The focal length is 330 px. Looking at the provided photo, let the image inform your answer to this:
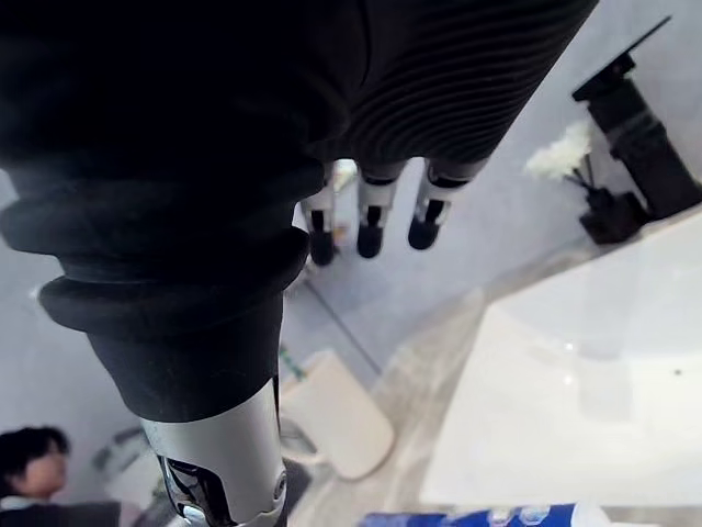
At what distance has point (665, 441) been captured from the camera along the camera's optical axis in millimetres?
268

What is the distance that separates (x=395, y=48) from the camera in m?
0.053

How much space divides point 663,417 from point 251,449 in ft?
1.240

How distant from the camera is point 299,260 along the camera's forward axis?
0.206ft

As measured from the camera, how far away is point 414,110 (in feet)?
0.225

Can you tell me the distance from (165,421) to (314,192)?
2.08 inches

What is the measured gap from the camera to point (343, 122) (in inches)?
2.38

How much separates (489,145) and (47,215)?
9.6cm

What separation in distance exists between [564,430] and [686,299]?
0.168 meters

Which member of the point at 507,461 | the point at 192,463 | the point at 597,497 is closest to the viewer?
the point at 192,463

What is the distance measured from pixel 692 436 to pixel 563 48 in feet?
1.142

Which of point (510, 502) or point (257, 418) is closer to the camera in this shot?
point (257, 418)

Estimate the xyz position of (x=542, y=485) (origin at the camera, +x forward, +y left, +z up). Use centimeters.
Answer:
(26.8, -16.1, -16.9)

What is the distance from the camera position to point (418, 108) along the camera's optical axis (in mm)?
68

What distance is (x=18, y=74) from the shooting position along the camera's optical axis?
0.037 meters

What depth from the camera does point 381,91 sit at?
0.063m

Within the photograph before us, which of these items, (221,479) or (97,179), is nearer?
(97,179)

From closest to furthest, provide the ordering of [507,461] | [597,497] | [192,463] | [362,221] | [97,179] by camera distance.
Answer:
[97,179], [192,463], [362,221], [597,497], [507,461]

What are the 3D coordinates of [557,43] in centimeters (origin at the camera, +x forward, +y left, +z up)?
(6.2, -4.1, 4.4)

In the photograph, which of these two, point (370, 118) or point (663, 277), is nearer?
point (370, 118)

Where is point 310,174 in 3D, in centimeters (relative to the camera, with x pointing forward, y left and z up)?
(6.1, 0.6, 1.9)

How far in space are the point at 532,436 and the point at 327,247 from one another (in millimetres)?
303

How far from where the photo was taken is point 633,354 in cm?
34.4
